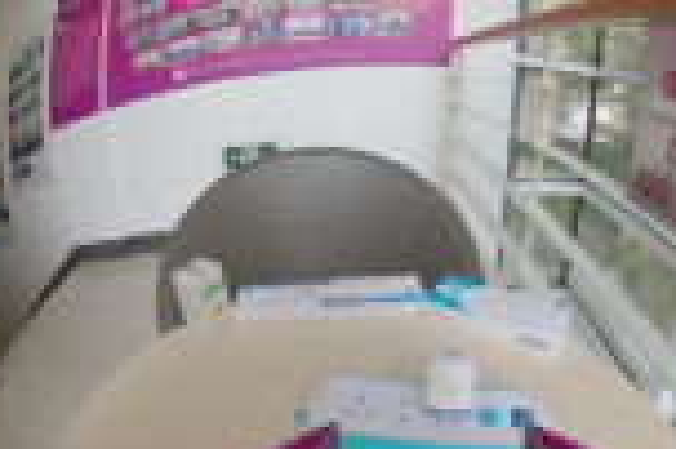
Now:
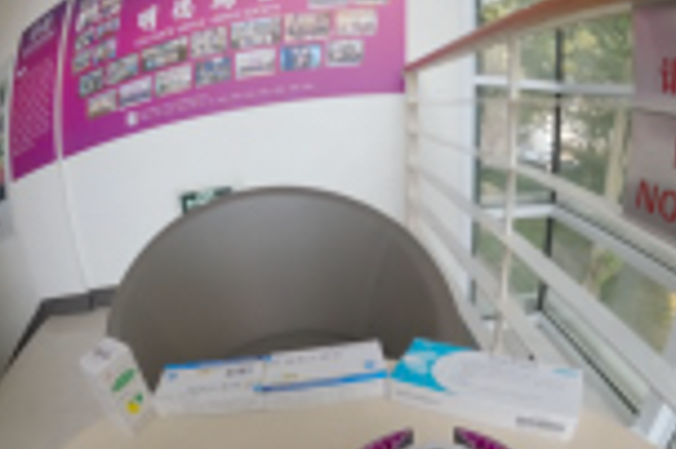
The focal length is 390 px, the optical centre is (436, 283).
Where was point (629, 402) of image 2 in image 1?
[634, 379]
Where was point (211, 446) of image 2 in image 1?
[280, 343]
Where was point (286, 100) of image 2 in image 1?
[334, 65]
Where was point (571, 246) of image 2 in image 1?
[598, 228]
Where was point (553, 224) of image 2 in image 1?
[582, 204]
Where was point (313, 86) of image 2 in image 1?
[361, 54]
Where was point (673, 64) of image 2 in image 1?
[674, 75]
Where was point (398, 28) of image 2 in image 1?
[444, 4]
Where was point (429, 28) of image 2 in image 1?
[474, 6]
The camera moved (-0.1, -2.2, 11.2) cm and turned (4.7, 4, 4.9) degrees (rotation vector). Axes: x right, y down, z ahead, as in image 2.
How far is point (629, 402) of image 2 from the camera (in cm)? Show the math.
Match in image 1: (634, 379)
Lens distortion: too large to triangulate
Estimated depth ≈ 188.3 cm
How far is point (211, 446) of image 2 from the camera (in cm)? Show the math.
Match in image 1: (280, 343)
Lens distortion: too large to triangulate
Estimated depth ≈ 25.7 cm
